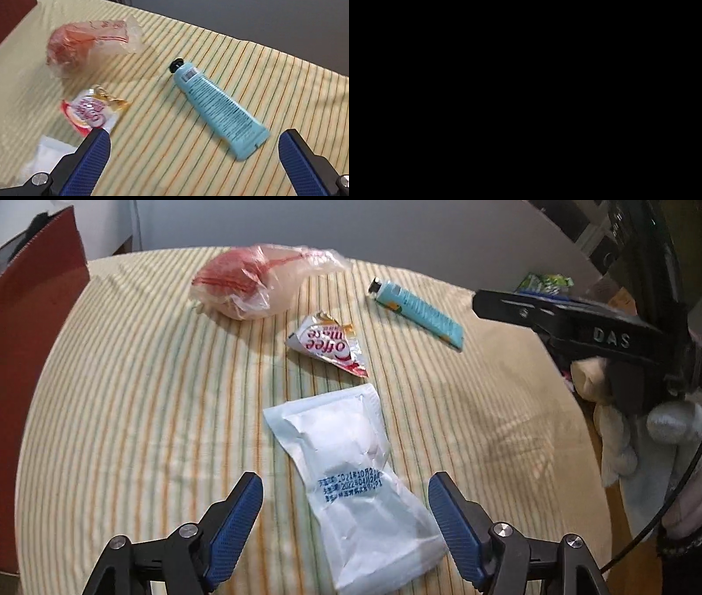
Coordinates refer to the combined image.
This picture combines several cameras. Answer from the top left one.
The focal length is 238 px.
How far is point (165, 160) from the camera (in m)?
0.188
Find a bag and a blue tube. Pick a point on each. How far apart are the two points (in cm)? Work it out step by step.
Bag: pixel (84, 46), depth: about 21.9 cm
Blue tube: pixel (218, 108), depth: about 20.2 cm
Offset across the image: about 14.0 cm
Depth offset = 21.9 - 20.2 = 1.7 cm
Distance = sqrt(offset across the image^2 + depth offset^2) = sqrt(14.0^2 + 1.7^2) = 14.1 cm
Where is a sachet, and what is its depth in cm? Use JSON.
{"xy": [92, 111], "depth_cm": 20.6}
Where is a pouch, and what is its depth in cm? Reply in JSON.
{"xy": [47, 157], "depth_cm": 18.0}
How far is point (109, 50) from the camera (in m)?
0.221
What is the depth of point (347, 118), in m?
0.195
